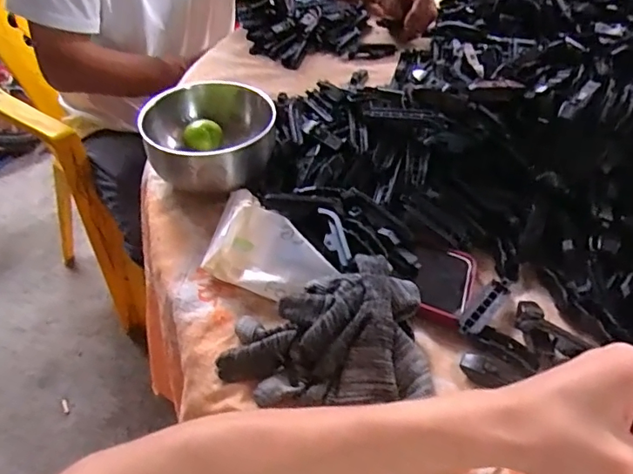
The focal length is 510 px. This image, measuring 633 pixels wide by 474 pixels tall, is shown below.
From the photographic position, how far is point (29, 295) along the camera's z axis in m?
1.422

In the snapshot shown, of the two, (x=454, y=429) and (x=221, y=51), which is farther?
(x=221, y=51)

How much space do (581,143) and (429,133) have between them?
0.127 meters

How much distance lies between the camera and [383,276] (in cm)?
36.8

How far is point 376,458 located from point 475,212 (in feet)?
0.824

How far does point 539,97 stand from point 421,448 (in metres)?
0.346

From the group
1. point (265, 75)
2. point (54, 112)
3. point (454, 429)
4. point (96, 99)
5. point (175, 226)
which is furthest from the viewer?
point (54, 112)

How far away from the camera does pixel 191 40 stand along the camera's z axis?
106.5cm

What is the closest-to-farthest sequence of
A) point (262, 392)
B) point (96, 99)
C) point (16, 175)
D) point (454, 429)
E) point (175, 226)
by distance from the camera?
point (454, 429) → point (262, 392) → point (175, 226) → point (96, 99) → point (16, 175)

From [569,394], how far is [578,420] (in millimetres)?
13

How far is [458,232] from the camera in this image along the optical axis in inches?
17.95

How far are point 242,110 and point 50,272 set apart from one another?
1.241m

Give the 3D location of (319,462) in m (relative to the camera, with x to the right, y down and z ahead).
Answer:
(0.002, 0.126, 0.284)

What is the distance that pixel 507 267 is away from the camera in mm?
447

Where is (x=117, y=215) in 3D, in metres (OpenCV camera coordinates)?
(-0.402, -0.043, 1.004)

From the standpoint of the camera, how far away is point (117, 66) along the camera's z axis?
1000mm

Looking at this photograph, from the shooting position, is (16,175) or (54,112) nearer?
(54,112)

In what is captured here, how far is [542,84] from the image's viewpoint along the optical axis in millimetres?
483

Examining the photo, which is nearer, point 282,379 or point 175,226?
point 282,379

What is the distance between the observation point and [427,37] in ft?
2.536

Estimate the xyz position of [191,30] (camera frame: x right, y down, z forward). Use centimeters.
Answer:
(-26.2, -43.5, 105.7)

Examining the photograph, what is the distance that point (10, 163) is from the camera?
6.255ft

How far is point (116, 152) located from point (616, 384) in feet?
3.297
